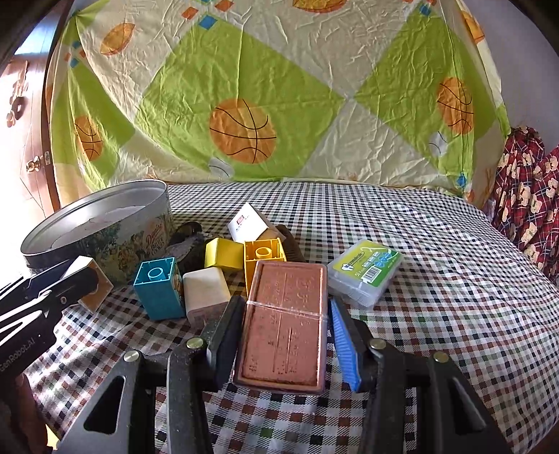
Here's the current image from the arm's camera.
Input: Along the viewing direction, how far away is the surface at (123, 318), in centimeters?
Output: 14.7 cm
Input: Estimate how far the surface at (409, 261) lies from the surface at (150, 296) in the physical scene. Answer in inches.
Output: 10.3 in
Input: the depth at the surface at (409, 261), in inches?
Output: 8.8 in
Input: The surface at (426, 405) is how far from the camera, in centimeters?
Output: 4.1 cm
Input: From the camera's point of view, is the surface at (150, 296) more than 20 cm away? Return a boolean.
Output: false
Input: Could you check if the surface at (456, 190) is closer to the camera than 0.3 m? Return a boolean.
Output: false
